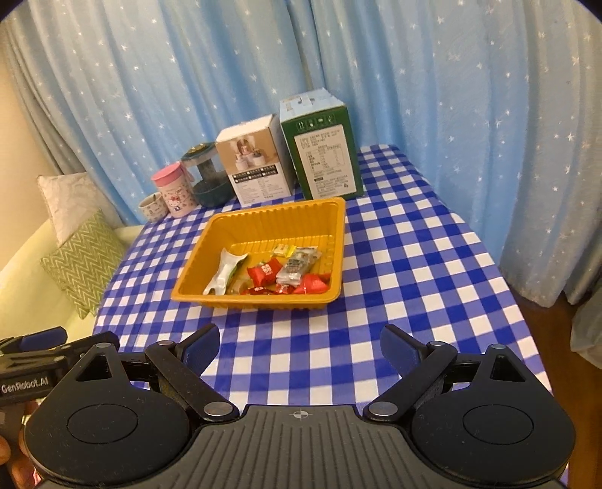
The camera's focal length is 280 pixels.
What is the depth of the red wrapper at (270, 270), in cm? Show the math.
True size ≈ 5.6 cm
Endpoints: (252, 279), (282, 266)
Size in the image = √((282 - 252)² + (279 - 266)²) = 33 px
Distance from the camera = focal length · true size / size in the image = 280 · 5.6 / 33 = 47.5 cm
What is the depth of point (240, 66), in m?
0.732
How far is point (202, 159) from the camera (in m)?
0.648
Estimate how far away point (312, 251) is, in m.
0.474
